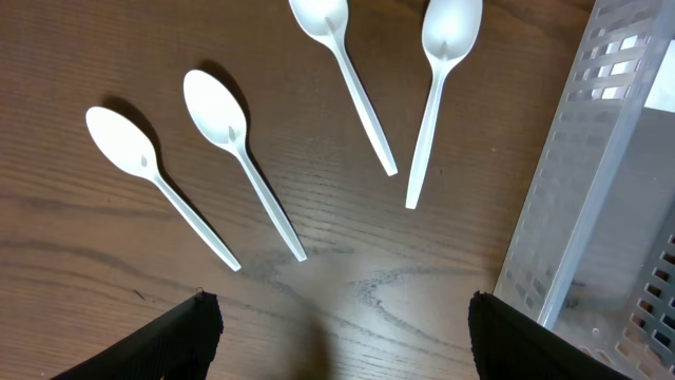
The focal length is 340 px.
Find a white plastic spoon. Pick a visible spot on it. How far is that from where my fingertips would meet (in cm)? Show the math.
Where the fingertips would meet: at (336, 312), depth ≈ 9.5 cm
White plastic spoon: at (124, 146), depth ≈ 26.8 cm
Forward = object depth - fingertip depth = 26.8 - 9.5 = 17.3 cm
Right of the fingertips ≈ -16.8 cm
Down from the fingertips ≈ -6.9 cm
Total distance = √(forward² + right² + down²) = √(17.3² + (-16.8)² + (-6.9)²) = 25.1 cm
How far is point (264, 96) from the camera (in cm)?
26.0
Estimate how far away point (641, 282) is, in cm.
26.8
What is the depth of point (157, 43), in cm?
25.7
